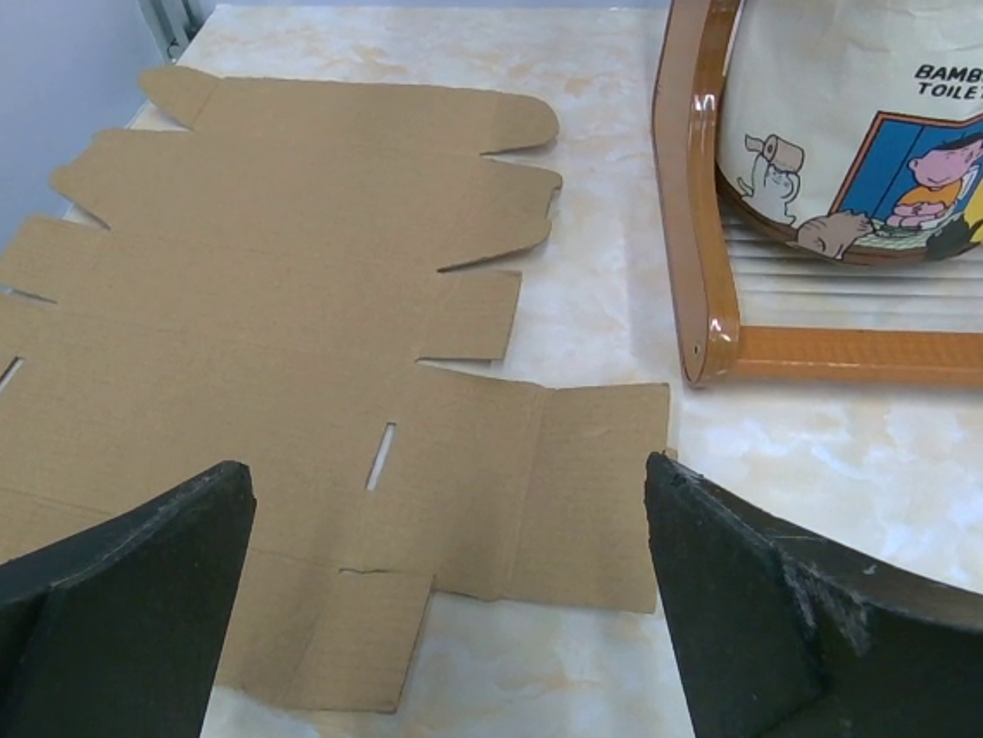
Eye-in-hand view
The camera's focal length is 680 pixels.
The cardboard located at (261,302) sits 18.8 cm from the gripper's fingertips.
